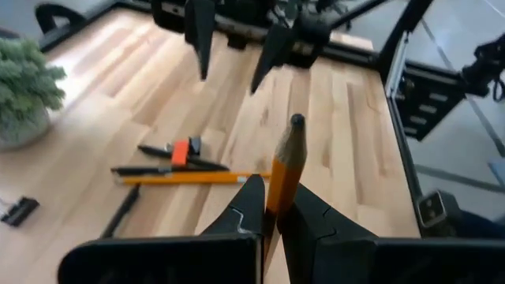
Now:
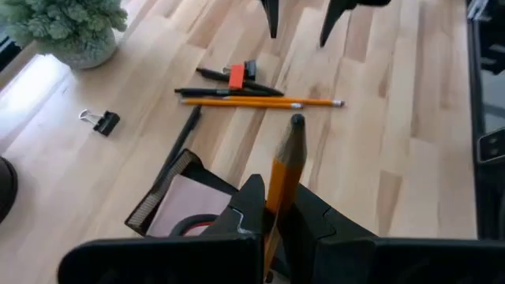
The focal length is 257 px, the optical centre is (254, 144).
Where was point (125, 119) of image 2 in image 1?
[46, 205]
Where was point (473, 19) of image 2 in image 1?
[391, 98]
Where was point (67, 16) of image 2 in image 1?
out of view
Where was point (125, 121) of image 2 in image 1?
[45, 207]
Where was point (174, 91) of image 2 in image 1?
[111, 170]
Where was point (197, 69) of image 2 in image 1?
[139, 147]
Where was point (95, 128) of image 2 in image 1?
[4, 219]
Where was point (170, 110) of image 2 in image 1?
[104, 192]
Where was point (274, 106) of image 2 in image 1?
[219, 182]
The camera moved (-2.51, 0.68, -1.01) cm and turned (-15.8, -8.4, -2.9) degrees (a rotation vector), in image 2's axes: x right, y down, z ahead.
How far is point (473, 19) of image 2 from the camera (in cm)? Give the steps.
In image 1: (391, 98)
Lens distortion: small
With the camera's turn undone = (391, 98) rotated by (15.8, 8.4, 2.9) degrees = (466, 19)
Shift in x = 466 - 473 = -7 px, too small to triangulate
Estimated depth ≈ 50.8 cm
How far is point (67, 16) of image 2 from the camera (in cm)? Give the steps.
In image 1: out of view, so can't triangulate
Estimated depth ≈ 31.1 cm
